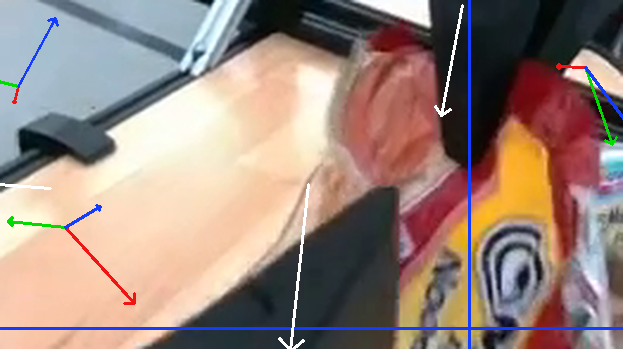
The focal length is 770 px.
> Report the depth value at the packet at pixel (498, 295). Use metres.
0.135 m
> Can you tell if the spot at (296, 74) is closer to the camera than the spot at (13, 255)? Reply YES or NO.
NO
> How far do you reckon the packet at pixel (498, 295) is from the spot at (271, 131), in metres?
0.450 m
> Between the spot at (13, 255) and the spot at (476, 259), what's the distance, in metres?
0.372 m
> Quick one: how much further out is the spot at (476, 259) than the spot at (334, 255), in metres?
0.056 m
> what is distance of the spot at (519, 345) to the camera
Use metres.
0.132 m
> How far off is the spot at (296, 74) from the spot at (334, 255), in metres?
0.573 m
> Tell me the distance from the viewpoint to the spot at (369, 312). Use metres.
0.082 m
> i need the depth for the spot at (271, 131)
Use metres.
0.578 m
